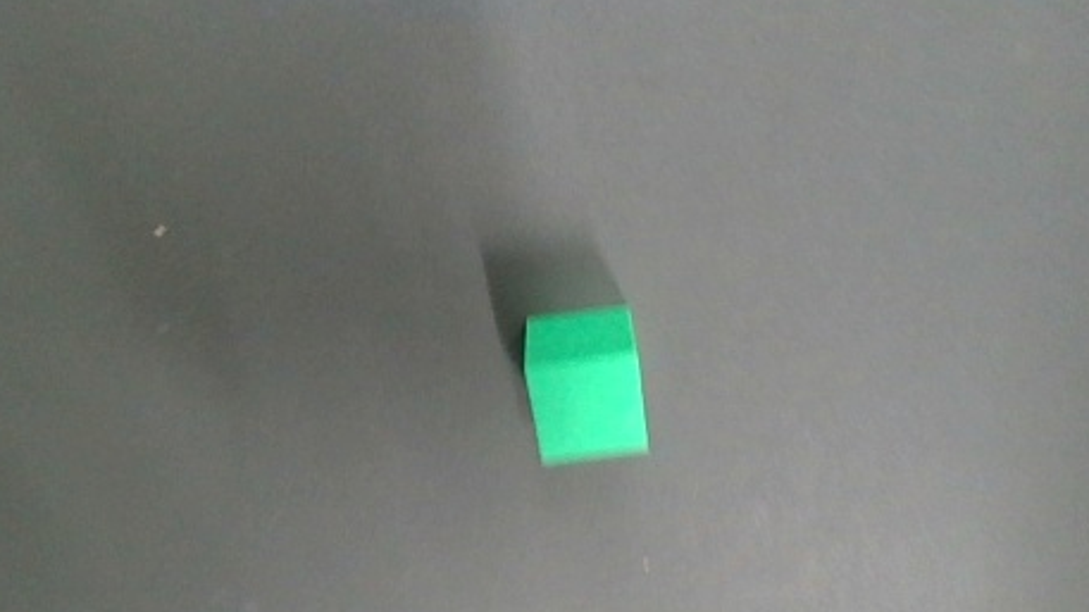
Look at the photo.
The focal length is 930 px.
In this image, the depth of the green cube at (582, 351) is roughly 292mm.
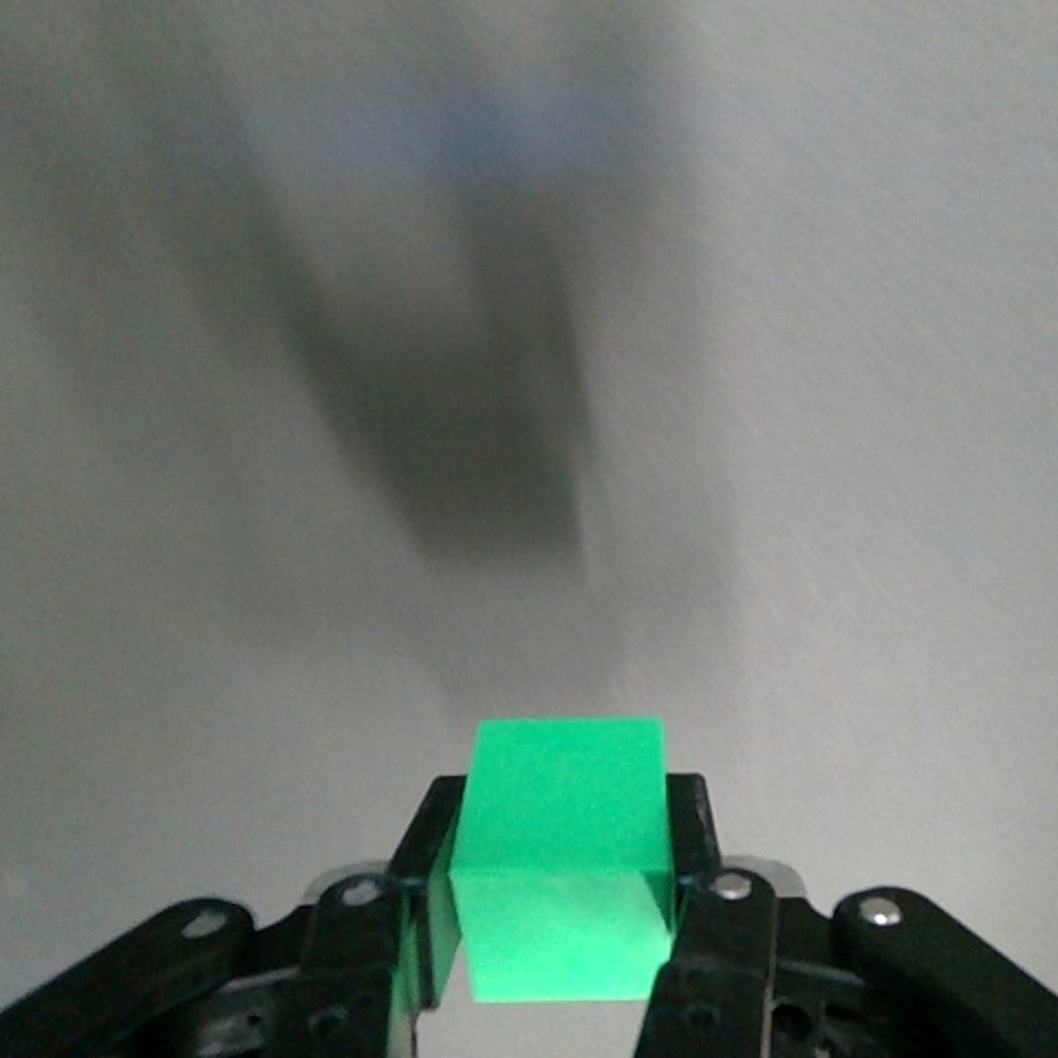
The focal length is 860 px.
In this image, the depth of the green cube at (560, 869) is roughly 134mm.
